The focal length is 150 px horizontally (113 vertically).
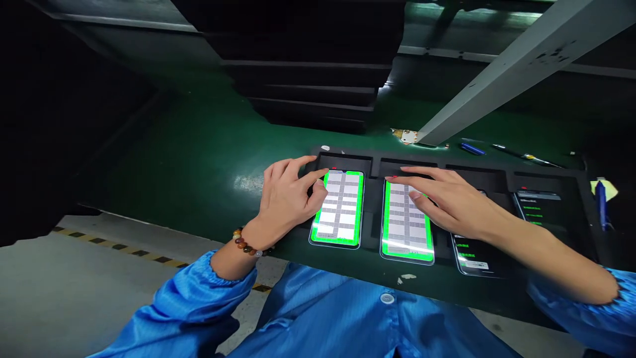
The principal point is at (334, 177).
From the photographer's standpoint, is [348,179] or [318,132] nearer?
[348,179]

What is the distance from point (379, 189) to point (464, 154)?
7.89 inches

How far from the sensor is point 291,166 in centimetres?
23.5

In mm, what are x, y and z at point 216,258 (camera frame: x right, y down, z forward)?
(-171, 156, 224)

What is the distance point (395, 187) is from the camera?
278 mm

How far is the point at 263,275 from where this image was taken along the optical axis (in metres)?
0.997

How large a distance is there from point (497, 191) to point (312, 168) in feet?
1.137

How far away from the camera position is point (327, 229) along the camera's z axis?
24.3cm

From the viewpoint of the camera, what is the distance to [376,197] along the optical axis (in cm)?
27.3

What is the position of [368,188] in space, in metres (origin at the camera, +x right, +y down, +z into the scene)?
(0.063, 0.027, 0.282)

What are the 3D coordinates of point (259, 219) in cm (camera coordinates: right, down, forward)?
(-11.0, 8.1, 22.7)

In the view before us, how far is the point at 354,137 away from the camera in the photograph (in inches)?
12.83

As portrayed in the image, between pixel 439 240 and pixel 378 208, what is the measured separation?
0.110 m

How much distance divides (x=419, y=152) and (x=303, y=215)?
0.269 meters

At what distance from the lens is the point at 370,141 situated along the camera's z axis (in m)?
0.320

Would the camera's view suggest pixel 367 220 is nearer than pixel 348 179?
Yes

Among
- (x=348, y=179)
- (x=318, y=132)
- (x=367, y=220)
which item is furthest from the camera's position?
(x=318, y=132)

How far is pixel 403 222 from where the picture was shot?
0.247 metres

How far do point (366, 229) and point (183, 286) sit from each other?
26.9 cm

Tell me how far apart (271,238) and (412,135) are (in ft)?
1.212

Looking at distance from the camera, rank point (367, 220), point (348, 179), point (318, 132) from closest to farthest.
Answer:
1. point (367, 220)
2. point (348, 179)
3. point (318, 132)

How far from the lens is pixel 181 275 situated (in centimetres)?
22.0
